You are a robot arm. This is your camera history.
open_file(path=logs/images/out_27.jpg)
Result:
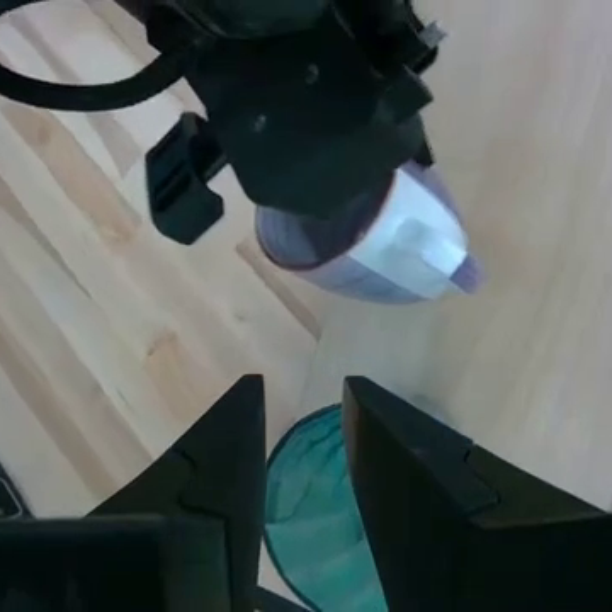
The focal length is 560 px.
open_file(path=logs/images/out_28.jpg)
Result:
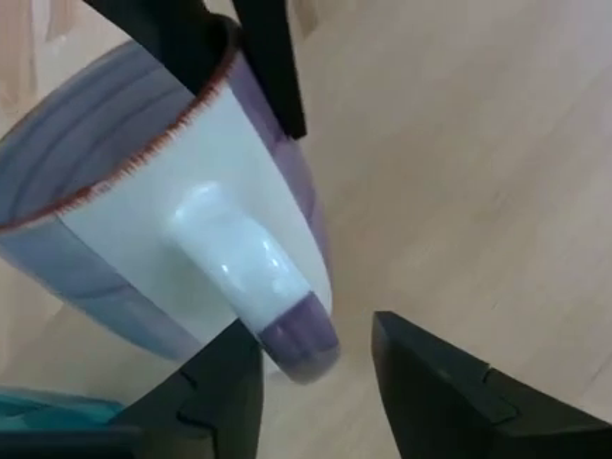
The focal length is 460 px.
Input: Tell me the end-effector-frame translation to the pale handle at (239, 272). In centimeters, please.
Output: 2.0 cm left, 2.0 cm up, 1.2 cm back
